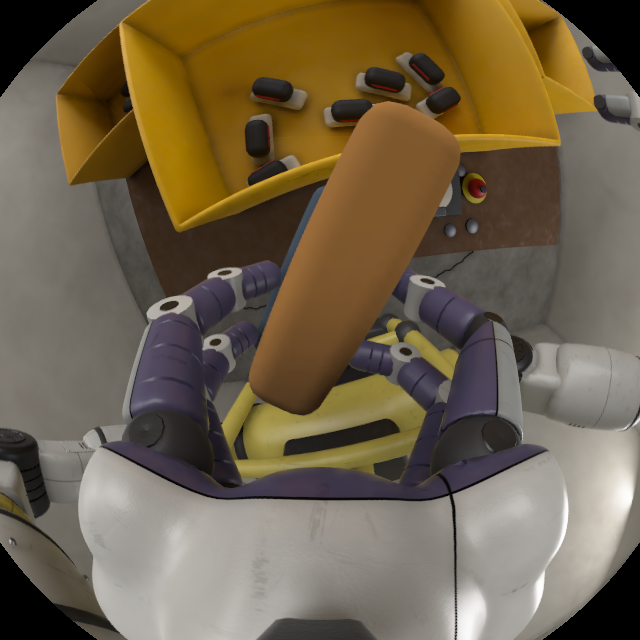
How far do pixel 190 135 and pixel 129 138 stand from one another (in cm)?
18.0

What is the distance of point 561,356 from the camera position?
25.5cm

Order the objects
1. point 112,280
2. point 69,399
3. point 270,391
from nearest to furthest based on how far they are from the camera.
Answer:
point 270,391 → point 69,399 → point 112,280

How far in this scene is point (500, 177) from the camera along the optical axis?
0.531 metres

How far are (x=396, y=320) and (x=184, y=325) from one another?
0.436 metres

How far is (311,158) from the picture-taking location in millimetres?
550

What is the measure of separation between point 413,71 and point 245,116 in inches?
20.14

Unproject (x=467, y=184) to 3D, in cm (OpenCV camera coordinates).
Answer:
(46.9, -43.1, 55.6)

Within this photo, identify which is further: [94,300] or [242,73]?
[94,300]

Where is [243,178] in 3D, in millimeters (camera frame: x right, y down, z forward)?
(-224, -414, 576)

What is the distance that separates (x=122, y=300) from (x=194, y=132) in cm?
179.6

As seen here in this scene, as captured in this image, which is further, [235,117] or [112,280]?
[112,280]

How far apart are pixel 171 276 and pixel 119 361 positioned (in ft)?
4.489

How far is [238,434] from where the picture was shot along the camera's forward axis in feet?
1.364

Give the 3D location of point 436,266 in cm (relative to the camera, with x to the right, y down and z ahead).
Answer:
(83.8, -38.5, 151.8)

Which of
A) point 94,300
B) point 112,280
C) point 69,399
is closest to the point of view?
point 69,399

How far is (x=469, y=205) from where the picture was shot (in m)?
0.600

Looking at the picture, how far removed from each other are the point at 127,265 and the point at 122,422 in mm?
1315

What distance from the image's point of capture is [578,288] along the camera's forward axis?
115.9 cm

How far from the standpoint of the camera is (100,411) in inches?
43.22

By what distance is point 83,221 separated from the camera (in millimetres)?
1061

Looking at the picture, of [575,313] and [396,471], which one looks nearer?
[396,471]

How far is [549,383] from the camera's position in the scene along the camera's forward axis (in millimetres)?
254
